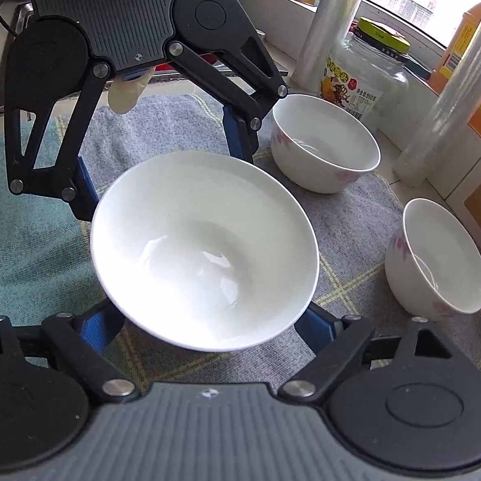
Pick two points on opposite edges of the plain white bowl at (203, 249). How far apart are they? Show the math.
True span: about 9.7 cm
Opposite edges: (90, 233), (318, 269)
Span in pixels = sqrt((318 - 90)^2 + (269 - 233)^2) = 231 px
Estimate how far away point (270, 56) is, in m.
0.155
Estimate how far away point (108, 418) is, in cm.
4.5
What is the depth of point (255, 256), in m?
0.153
